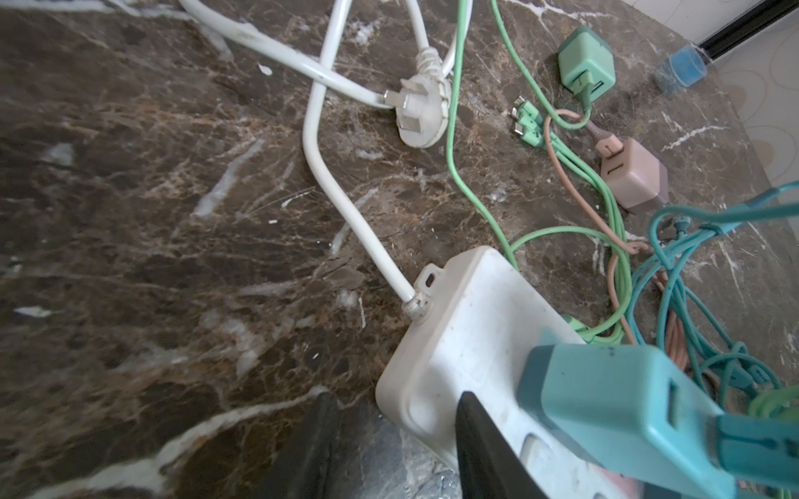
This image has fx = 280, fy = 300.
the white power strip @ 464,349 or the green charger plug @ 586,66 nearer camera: the white power strip
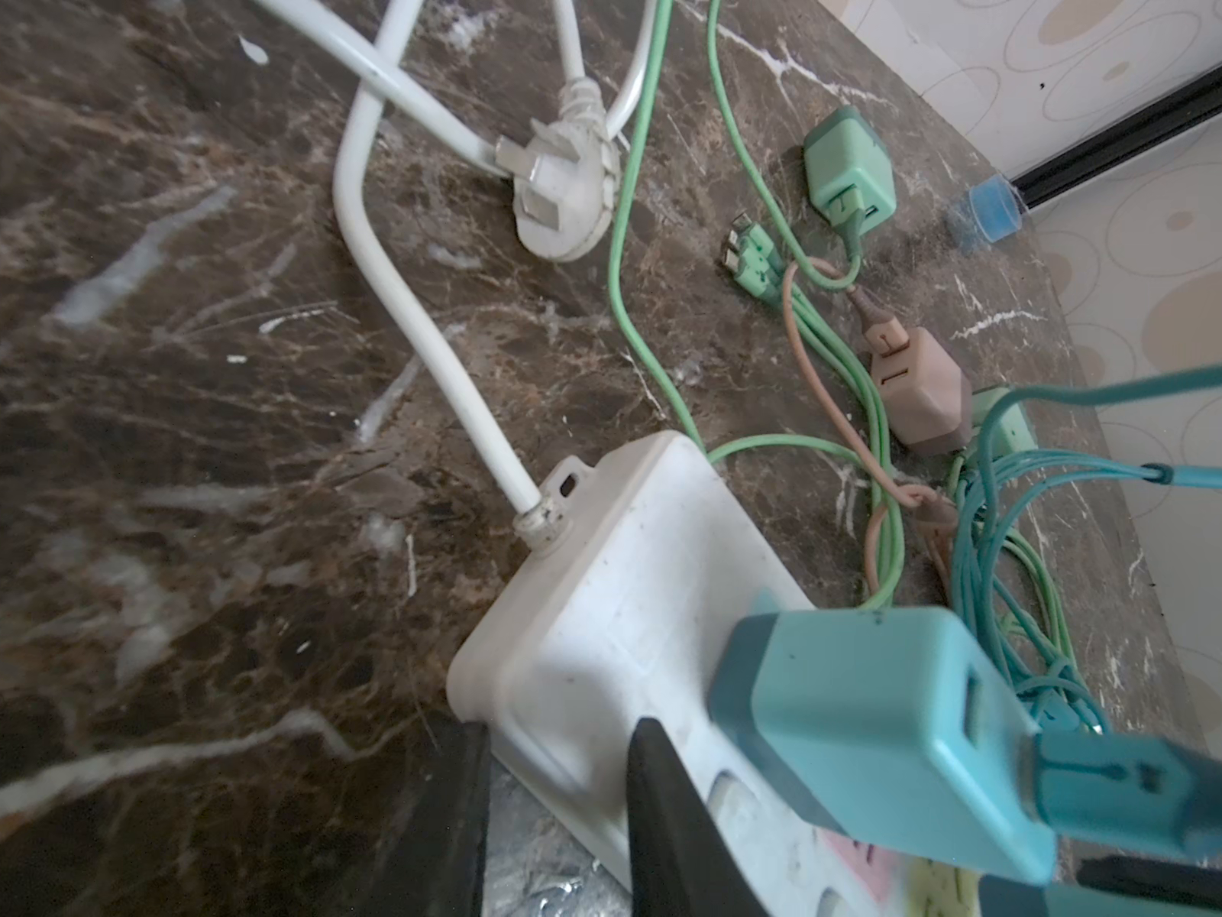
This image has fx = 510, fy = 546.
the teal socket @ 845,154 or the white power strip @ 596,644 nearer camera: the white power strip
